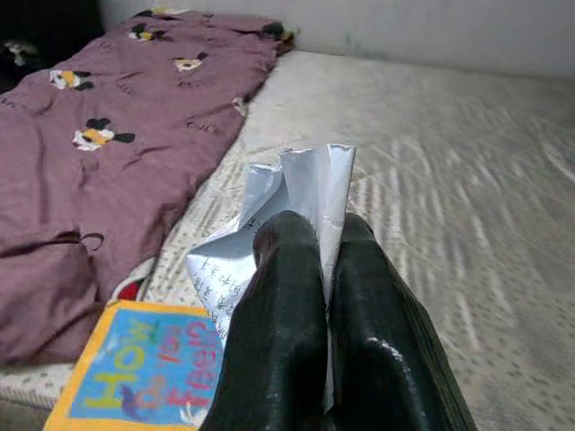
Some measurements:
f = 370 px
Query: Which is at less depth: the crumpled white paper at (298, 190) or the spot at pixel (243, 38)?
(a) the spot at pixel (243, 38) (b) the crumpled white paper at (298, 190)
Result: (b) the crumpled white paper at (298, 190)
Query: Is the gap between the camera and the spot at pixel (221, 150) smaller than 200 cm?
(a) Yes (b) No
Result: (a) Yes
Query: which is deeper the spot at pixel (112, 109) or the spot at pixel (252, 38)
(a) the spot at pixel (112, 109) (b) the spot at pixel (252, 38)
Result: (b) the spot at pixel (252, 38)
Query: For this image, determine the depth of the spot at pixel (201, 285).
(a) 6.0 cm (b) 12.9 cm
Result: (b) 12.9 cm
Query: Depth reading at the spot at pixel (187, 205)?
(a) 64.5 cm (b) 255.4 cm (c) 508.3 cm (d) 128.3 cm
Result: (a) 64.5 cm
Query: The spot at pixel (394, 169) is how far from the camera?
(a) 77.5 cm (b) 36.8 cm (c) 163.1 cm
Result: (a) 77.5 cm
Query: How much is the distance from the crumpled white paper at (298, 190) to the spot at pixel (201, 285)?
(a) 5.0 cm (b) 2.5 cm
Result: (a) 5.0 cm
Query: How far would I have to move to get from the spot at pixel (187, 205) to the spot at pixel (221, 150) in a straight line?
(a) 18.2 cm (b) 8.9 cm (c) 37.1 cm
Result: (a) 18.2 cm
